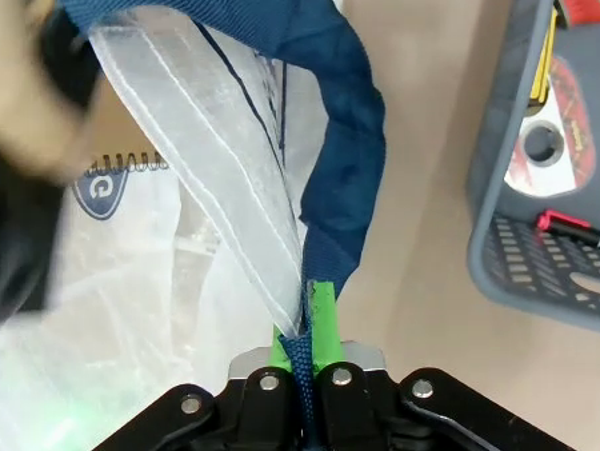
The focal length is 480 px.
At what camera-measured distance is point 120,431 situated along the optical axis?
89 millimetres

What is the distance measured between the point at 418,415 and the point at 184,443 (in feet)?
0.160

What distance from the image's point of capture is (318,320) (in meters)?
0.128

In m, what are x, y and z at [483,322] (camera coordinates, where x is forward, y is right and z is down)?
(0.341, 0.138, 0.073)

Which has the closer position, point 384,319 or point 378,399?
point 378,399

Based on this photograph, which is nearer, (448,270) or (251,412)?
(251,412)

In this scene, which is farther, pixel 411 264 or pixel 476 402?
pixel 411 264

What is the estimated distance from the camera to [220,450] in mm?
96

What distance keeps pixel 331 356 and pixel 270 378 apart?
0.057 feet

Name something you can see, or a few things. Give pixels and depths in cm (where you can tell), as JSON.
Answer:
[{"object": "round disc", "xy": [546, 134], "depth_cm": 29.9}, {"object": "navy strap handle", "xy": [338, 115]}]

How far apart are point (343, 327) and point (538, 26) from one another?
261 millimetres

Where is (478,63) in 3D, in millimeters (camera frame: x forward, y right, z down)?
(298, 120, -110)

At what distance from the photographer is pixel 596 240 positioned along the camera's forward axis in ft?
0.988

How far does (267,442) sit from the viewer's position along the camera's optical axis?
0.279ft

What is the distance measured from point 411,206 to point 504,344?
133 mm

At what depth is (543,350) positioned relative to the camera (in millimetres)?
336

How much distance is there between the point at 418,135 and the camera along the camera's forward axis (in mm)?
319

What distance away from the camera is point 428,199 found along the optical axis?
0.328 metres
